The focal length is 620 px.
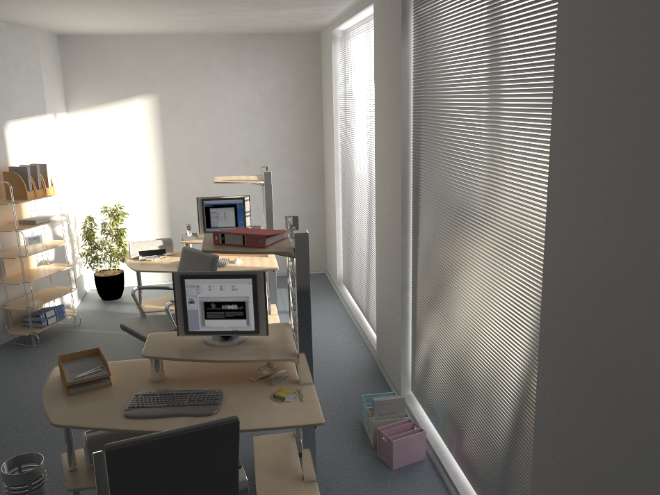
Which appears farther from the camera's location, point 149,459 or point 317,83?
point 317,83

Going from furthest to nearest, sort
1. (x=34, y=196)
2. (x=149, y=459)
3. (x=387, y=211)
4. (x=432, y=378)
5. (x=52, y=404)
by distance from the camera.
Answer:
1. (x=34, y=196)
2. (x=387, y=211)
3. (x=432, y=378)
4. (x=52, y=404)
5. (x=149, y=459)

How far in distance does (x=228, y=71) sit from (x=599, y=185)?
606cm

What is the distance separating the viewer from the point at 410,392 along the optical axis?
464 centimetres

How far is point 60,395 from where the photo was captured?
129 inches

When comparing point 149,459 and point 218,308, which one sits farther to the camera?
point 218,308

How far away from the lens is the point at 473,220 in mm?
3191

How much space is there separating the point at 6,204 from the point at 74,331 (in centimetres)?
145

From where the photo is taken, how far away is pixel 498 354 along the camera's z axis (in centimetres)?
299

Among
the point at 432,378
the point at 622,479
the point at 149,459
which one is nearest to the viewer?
the point at 622,479

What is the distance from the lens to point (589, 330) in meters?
2.07

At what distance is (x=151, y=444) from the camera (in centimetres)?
224

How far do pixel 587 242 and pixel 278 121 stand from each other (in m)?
5.91

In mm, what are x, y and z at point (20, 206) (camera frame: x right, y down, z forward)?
(-3016, -397, 6021)

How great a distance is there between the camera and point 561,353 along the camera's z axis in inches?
88.8

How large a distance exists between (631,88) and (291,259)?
7.32 feet

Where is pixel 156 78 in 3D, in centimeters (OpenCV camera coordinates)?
(-203, -198, 722)

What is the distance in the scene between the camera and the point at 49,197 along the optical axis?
6.47 m

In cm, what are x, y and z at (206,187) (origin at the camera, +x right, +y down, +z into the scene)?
(-153, -74, 760)

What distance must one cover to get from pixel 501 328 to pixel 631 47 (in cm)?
152

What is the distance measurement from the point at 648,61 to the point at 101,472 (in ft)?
8.06

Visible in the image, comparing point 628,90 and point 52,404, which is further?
point 52,404

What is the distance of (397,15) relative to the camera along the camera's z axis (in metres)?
4.09
